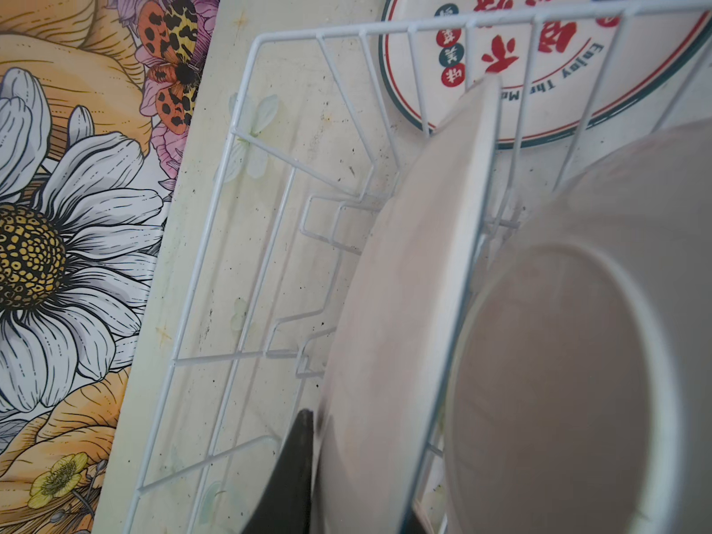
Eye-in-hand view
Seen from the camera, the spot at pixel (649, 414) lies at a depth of 2.7 inches.
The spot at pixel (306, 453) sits 2.9 inches from the camera.
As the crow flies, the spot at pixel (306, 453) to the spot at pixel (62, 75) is 16.4 inches.
